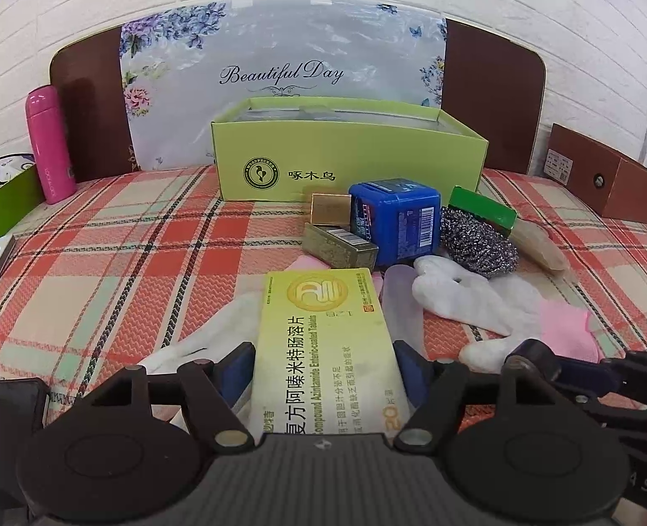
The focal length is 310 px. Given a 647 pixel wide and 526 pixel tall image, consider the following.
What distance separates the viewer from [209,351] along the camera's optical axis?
0.545ft

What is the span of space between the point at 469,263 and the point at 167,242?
0.261m

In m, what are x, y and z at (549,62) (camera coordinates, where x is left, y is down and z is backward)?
(-0.423, -0.380, -0.377)

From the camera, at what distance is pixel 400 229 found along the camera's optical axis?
219 millimetres

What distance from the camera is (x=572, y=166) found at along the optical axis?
41.0 cm

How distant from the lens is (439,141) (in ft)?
0.899

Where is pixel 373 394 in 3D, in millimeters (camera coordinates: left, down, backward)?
(-21, 55, -121)

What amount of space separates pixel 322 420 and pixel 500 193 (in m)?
0.401

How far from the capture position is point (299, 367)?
12.6 centimetres

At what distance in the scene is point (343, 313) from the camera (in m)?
0.154

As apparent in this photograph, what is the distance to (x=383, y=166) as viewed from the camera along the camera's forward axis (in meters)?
0.294

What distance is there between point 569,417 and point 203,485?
8.3cm

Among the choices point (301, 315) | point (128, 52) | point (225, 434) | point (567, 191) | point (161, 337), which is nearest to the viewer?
point (225, 434)

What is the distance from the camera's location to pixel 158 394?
81 mm

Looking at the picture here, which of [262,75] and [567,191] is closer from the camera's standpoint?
[262,75]

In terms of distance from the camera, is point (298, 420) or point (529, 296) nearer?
point (298, 420)

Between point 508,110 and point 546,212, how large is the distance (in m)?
0.202

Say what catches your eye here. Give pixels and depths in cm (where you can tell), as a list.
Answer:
- steel-wool scourer (479, 243): 21.8 cm
- open lime-green box (348, 163): 29.4 cm
- brown headboard (491, 87): 39.7 cm
- blue plastic tub (394, 222): 21.5 cm
- yellow tablet carton (327, 348): 13.6 cm
- pink flask (48, 146)
